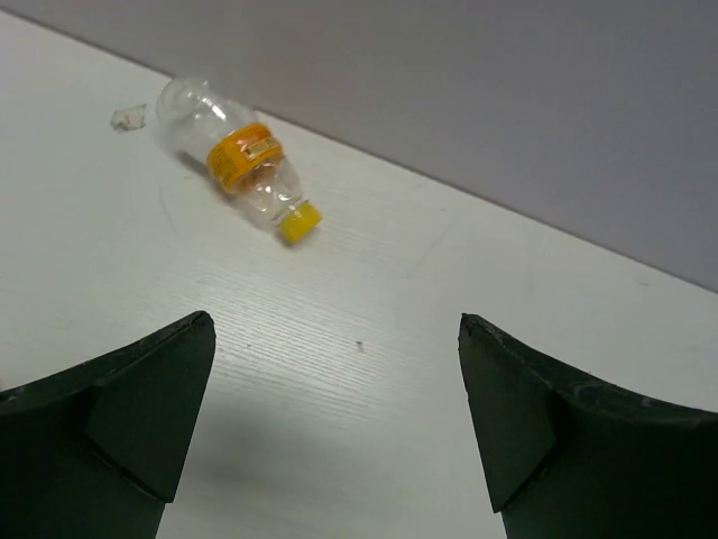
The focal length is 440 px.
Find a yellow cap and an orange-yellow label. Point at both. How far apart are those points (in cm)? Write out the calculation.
Yellow cap: at (303, 219), depth ~ 33.6 cm
Orange-yellow label: at (250, 146), depth ~ 31.9 cm
Difference across the image ~ 6.3 cm
Depth difference = 33.6 - 31.9 = 1.7 cm
Total distance = sqrt(difference across the image**2 + depth difference**2) = sqrt(6.3**2 + 1.7**2) = 6.5 cm
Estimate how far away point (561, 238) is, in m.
0.429
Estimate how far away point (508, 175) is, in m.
0.371
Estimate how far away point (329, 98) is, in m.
0.344
